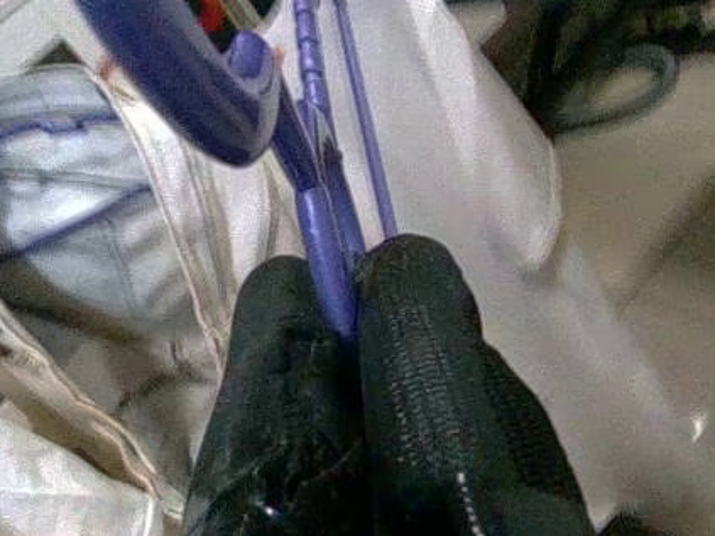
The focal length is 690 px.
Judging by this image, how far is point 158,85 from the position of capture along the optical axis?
0.183 feet

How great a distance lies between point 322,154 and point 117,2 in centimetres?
4.8

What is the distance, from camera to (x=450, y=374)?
0.066 meters

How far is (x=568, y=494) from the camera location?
64 millimetres

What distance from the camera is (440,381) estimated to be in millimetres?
65

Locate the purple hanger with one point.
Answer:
(322, 200)

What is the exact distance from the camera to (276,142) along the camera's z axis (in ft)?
0.263

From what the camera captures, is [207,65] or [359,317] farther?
[359,317]

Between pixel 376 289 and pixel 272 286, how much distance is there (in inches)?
0.53

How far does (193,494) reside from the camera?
6.4cm

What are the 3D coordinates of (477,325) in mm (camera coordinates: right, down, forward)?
(13, 6, 77)

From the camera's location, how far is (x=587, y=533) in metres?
0.063

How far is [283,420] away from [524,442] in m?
0.022

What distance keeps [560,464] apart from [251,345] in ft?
0.109

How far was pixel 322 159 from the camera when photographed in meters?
0.096

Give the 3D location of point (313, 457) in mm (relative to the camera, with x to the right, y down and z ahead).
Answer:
(-4, 17, 63)
